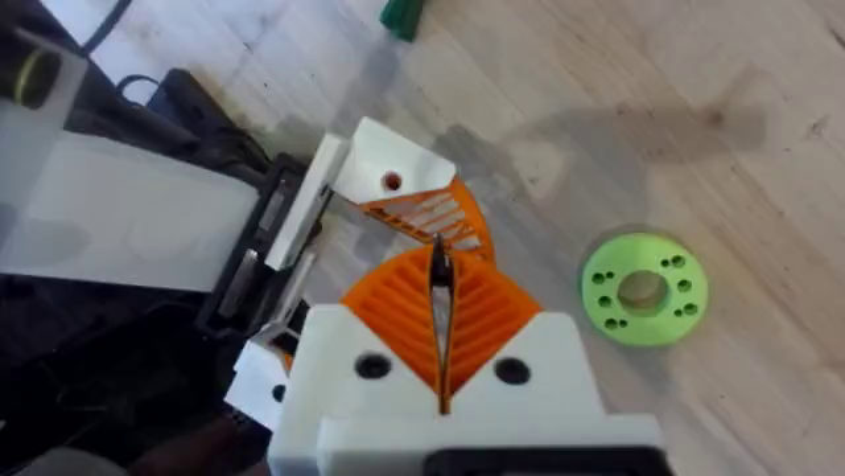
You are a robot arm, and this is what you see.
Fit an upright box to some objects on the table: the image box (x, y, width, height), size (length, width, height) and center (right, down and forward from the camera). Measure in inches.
1. green round disc: [581, 233, 127, 113], [3.5, 3.4, 0.8], [6.7, 1.5, 14.7] in

